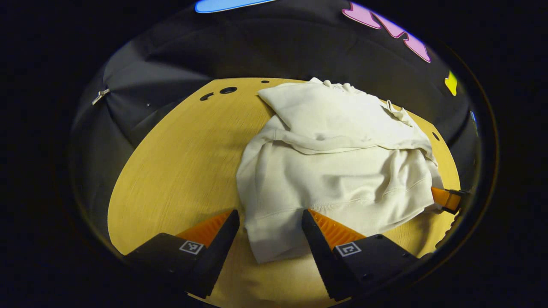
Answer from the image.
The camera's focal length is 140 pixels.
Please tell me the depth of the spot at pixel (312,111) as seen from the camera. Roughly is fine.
roughly 10in
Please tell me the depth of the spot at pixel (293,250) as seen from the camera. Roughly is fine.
roughly 5in
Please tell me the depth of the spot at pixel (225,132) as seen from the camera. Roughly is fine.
roughly 9in
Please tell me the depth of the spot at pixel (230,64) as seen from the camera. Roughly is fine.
roughly 14in
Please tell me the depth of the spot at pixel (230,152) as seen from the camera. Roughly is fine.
roughly 8in
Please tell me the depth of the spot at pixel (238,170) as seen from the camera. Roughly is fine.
roughly 7in
